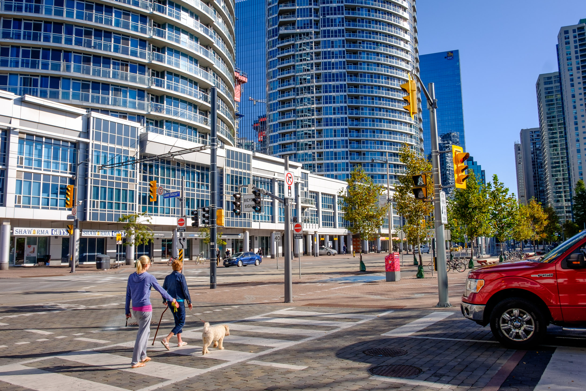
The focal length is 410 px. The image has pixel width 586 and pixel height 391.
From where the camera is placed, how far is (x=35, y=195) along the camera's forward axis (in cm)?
3853

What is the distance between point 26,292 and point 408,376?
68.8ft

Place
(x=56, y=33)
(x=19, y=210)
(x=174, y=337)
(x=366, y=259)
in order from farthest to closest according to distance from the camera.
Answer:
1. (x=366, y=259)
2. (x=56, y=33)
3. (x=19, y=210)
4. (x=174, y=337)

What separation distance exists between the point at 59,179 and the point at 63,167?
4.12 feet

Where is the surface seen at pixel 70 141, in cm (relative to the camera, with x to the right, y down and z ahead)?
(-2222, -541, 4138)

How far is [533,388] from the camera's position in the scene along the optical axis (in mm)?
5094

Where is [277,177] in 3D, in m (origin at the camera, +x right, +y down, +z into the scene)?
(-2.52, -2.89, 68.00)

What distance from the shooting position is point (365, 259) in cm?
5719

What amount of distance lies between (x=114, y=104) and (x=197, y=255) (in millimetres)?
21844

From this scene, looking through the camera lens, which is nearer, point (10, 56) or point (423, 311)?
point (423, 311)

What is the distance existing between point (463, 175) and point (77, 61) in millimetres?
47040

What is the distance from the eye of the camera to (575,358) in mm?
6301

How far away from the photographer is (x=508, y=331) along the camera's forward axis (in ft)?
23.3

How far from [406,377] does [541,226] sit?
6669cm

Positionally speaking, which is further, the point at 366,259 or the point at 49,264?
the point at 366,259

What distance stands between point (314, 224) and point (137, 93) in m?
40.1

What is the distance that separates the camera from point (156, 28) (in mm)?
51031

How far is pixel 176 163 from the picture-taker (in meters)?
52.2

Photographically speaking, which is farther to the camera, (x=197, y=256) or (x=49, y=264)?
(x=197, y=256)

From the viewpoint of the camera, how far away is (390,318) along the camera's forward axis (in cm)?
1080

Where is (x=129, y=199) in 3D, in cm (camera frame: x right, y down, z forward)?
(-1817, 44, 4606)

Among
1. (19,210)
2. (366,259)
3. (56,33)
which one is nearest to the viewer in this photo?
(19,210)

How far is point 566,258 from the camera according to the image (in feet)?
22.3
